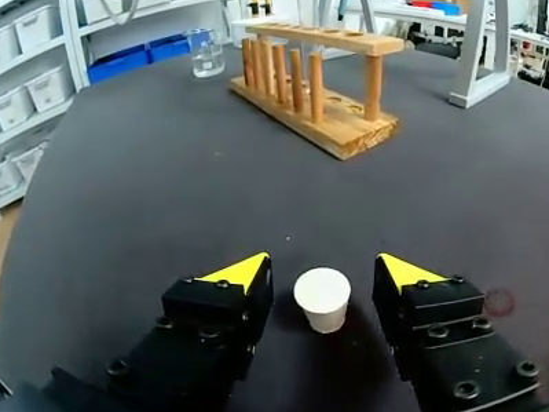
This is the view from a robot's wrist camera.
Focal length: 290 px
[request] Give an estimate of the distance between the spot at (109, 252) and the spot at (248, 102). (Unit: inches) Digits only.
[reply] 9.4
[request] Report the point-to-point distance between the spot at (307, 112) and the spot at (520, 341). (Unit: inches) Digits only.
[reply] 9.6
[request] Report the depth value at the spot at (109, 252). (Unit: inches) Digits only.
[reply] 6.8
[request] From the camera, how far is the spot at (278, 248) (inches)? Digits only.
[reply] 6.3
[request] distance from camera to the spot at (307, 112) (inches)? Digits only.
[reply] 10.1
[request] What's the depth of the spot at (388, 87) in this frame (inches)? Digits only.
[reply] 12.8
[request] Depth of the spot at (520, 341) from the viewer (inches)? Digits only.
[reply] 3.4
